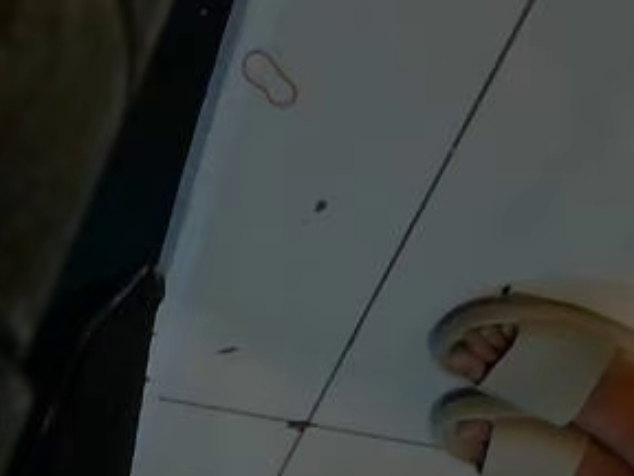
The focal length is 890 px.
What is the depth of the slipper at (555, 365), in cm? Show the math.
Real span ≈ 10.5 cm
Endpoints: (535, 413), (580, 308)
Span in the image = √((580 - 535)² + (413 - 308)²) = 114 px
Depth = focal length · real span / span in the image = 890 · 10.5 / 114 = 82.0 cm
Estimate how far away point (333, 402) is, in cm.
81.2
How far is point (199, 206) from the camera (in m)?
0.698
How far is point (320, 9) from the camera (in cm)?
59.9
